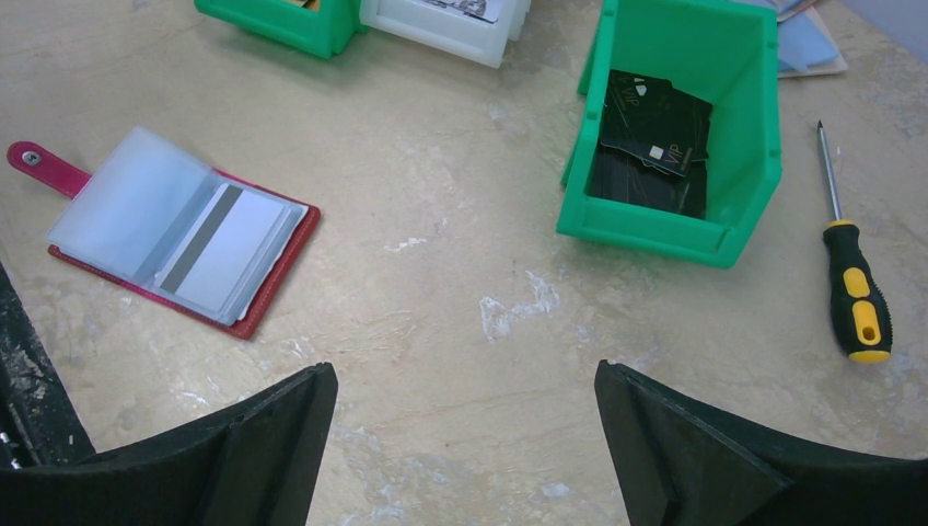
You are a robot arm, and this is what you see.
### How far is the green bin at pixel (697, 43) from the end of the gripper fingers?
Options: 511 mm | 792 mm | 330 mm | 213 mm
330 mm

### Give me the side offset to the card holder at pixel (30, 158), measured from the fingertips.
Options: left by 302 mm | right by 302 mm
left by 302 mm

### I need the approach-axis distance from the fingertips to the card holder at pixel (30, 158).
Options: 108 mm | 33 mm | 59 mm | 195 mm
195 mm

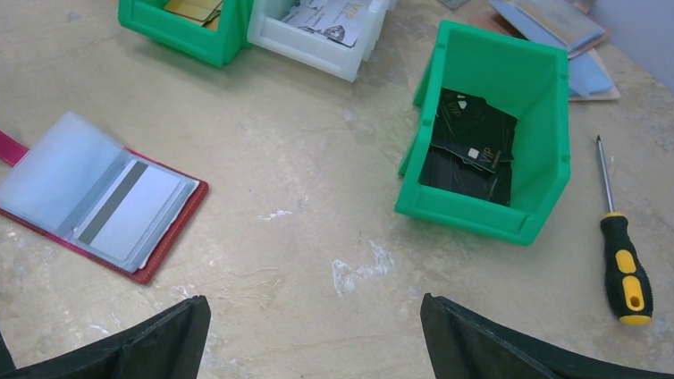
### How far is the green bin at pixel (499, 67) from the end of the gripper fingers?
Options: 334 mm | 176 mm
334 mm

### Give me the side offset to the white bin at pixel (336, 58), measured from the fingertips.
right by 18 mm

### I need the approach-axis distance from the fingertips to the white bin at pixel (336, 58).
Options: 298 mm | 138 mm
298 mm

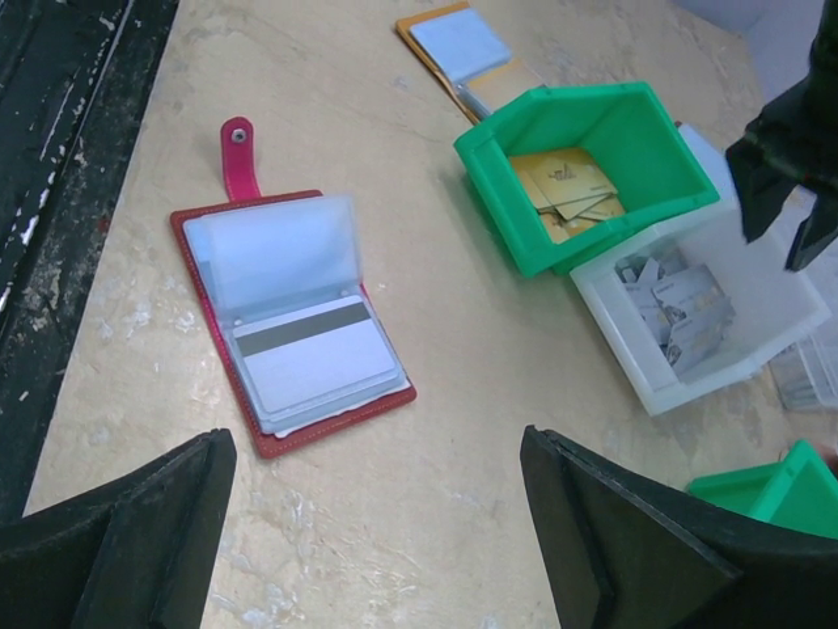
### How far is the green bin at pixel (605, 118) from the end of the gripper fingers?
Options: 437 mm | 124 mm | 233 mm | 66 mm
437 mm

